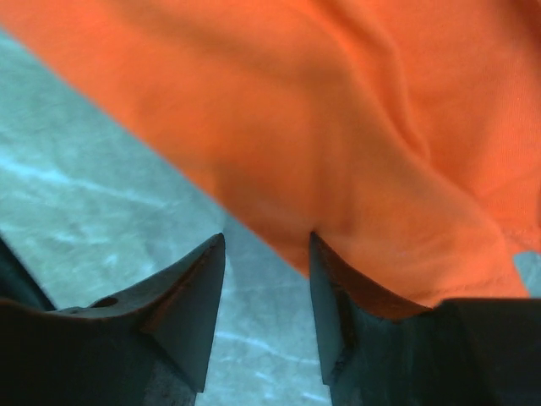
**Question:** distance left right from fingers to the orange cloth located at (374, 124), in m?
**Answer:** right by 0.040 metres

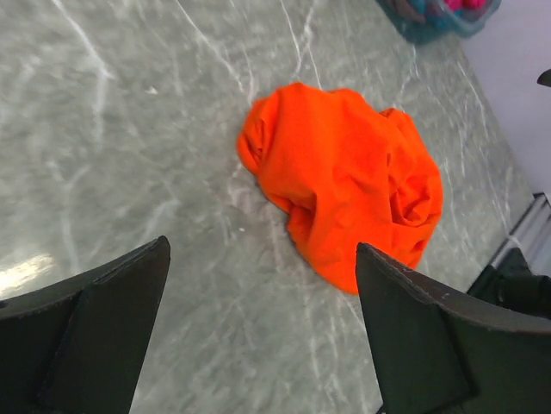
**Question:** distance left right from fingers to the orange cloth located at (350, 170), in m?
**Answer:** right by 0.079 metres

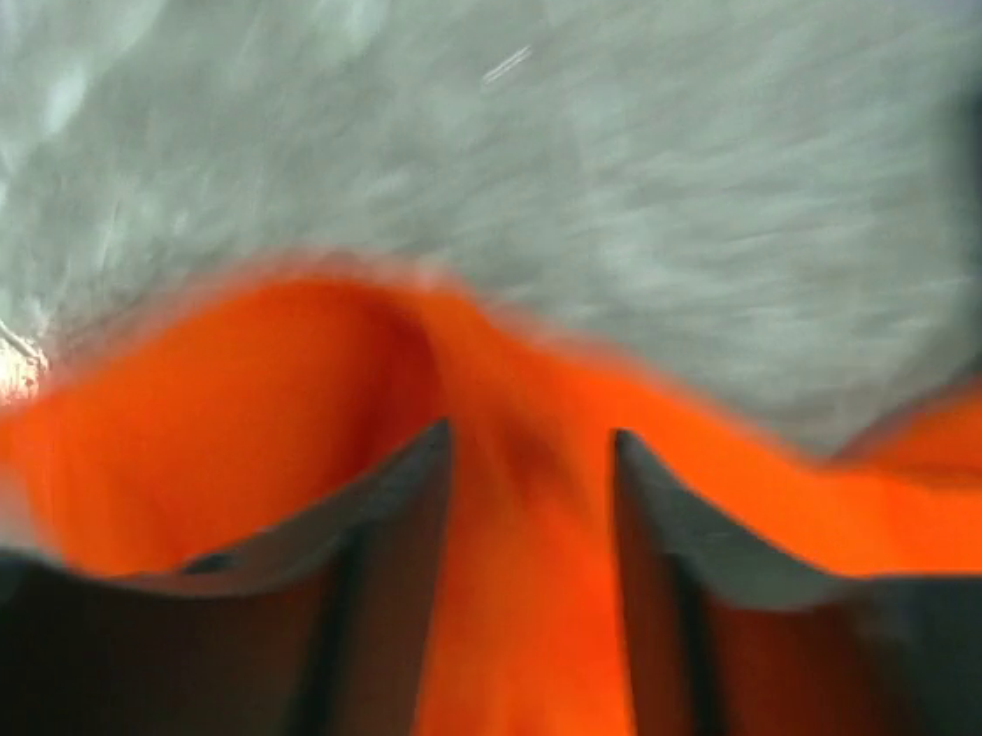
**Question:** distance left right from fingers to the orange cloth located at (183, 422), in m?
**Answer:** left by 0.105 metres

